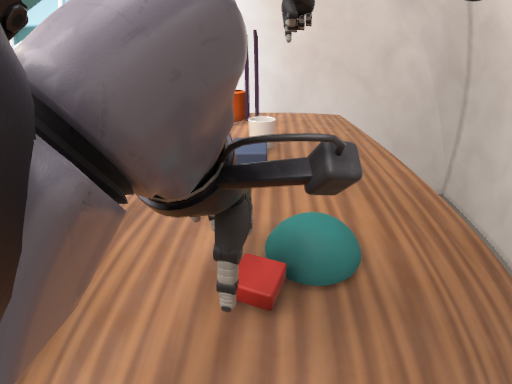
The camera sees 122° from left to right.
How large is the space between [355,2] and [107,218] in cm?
203.5

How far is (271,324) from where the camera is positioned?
0.833 feet

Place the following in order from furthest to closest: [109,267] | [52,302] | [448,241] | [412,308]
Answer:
[448,241]
[109,267]
[412,308]
[52,302]

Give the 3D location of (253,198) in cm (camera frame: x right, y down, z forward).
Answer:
(-0.5, 1.4, 51.0)

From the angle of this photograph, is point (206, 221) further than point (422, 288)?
Yes

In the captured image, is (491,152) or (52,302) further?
(491,152)

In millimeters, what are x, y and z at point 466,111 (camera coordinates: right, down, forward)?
(1971, -754, 1552)

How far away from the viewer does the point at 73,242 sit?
0.031 meters

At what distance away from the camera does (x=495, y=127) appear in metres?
1.215

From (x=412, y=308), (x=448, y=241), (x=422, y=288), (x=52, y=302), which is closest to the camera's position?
(x=52, y=302)

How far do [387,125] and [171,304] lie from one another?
2.033 m

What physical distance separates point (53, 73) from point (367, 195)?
0.564m

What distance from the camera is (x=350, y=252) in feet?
1.036

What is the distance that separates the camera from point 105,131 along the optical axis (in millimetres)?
43

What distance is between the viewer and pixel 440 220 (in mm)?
410

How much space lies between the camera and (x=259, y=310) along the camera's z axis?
0.893 feet

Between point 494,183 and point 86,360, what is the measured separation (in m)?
2.438

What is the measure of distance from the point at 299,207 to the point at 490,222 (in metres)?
2.067

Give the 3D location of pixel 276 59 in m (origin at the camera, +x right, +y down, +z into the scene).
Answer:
(0.149, -0.962, 1.562)

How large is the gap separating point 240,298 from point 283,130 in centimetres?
83.5

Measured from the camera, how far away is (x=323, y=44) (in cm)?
148.4

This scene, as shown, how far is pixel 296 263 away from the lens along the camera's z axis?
309mm

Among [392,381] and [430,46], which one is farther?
[430,46]
